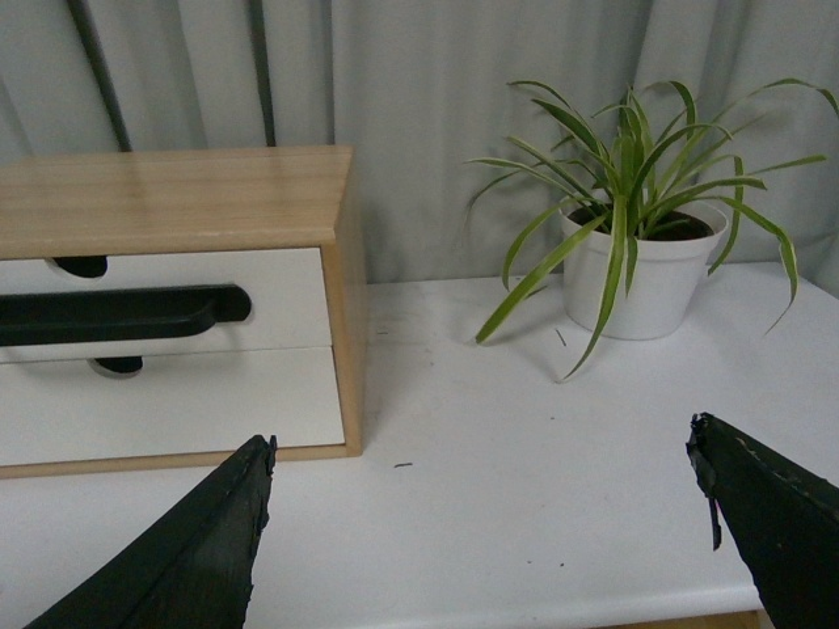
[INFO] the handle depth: 339mm.
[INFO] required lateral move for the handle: Left.
